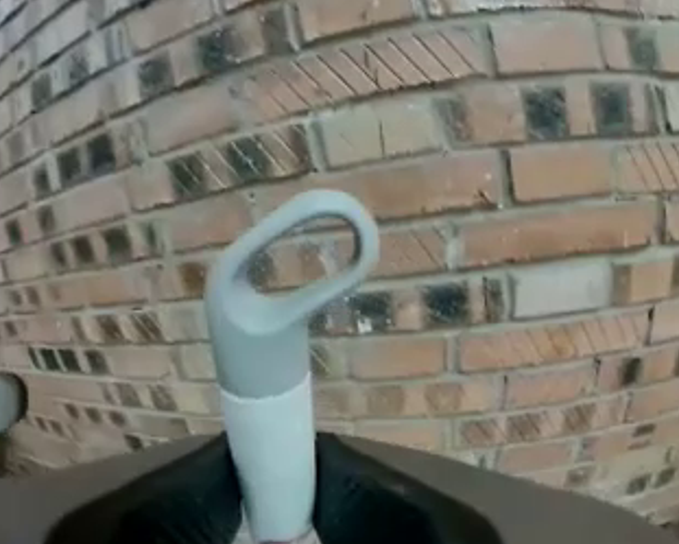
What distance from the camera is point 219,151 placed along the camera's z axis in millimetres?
326

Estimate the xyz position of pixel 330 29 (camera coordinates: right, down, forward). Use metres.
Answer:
(-0.002, -0.235, 0.280)

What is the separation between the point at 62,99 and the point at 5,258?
1.042 ft

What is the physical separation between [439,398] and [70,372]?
60.2 centimetres

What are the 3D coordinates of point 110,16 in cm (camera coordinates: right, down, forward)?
(-26.7, -31.8, 28.2)

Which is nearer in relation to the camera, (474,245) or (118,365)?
(474,245)

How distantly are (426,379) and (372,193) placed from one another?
0.222m

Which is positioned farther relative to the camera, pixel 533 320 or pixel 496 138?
pixel 533 320

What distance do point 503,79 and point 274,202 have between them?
0.846 feet

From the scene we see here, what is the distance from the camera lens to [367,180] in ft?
1.056

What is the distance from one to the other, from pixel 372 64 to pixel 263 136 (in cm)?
12.9

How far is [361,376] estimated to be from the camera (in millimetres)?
387

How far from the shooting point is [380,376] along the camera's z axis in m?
0.385

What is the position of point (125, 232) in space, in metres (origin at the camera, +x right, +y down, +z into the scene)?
(-0.271, -0.052, 0.365)

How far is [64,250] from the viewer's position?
0.384 meters

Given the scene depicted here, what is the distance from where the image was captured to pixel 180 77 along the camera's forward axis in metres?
0.304

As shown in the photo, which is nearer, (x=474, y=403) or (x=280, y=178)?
(x=280, y=178)

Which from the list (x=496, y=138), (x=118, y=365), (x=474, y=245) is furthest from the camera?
(x=118, y=365)

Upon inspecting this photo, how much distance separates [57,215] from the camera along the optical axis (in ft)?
1.208

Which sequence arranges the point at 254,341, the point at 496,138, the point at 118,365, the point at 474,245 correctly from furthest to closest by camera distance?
1. the point at 118,365
2. the point at 474,245
3. the point at 496,138
4. the point at 254,341

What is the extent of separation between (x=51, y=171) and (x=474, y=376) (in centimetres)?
62.2

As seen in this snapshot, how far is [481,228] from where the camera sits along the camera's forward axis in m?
0.324

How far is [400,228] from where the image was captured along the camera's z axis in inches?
13.09
